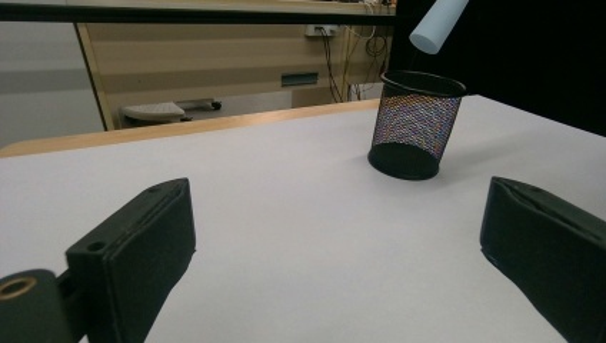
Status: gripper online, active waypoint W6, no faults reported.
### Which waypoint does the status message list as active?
Waypoint W6

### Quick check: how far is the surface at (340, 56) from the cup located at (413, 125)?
54.9 inches

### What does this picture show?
It shows a gripper's view of a white table with a black mesh holder and a pale cylinder hanging over it.

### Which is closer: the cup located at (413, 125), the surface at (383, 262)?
the surface at (383, 262)

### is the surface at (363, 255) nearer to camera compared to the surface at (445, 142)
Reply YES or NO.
YES

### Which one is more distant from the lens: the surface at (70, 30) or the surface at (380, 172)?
the surface at (70, 30)

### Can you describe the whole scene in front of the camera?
A black mesh pencil holder stands on a white tabletop, with a pale cylindrical object tilted above it. Two dark gripper fingers reach in from the left and right edges. Behind the table are a beige panel, some cables and a dark backdrop on the right.

